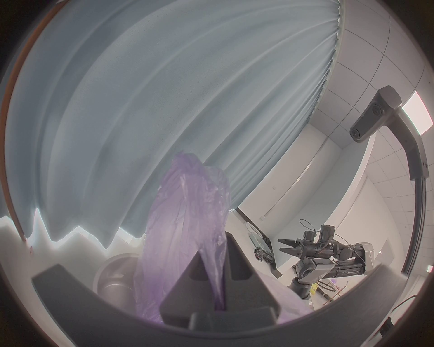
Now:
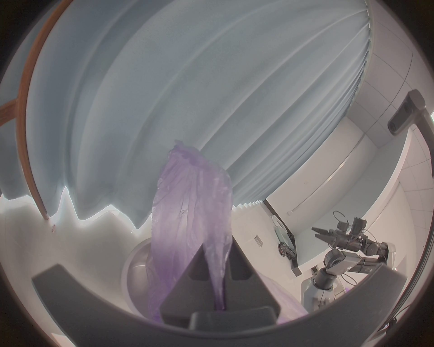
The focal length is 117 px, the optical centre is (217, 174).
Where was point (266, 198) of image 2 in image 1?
[238, 206]
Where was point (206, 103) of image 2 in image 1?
[153, 131]
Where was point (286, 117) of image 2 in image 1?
[242, 132]
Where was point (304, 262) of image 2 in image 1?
[282, 264]
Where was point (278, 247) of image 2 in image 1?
[254, 253]
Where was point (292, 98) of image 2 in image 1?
[243, 115]
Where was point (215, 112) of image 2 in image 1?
[161, 139]
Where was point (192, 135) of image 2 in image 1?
[142, 161]
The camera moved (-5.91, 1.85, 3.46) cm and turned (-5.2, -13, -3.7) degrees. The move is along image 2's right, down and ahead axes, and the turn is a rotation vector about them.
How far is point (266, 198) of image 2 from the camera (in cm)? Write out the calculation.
Match in image 1: (238, 206)
Lens distortion: small
With the camera's turn undone = (238, 206) rotated by (5.2, 13, 3.7) degrees = (264, 199)
Disparity in x = 264 − 266 = -2 px, too small to triangulate
Depth ≈ 227.3 cm
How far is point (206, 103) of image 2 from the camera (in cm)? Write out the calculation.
Match in image 1: (153, 131)
Lens distortion: too large to triangulate
Depth ≈ 21.2 cm
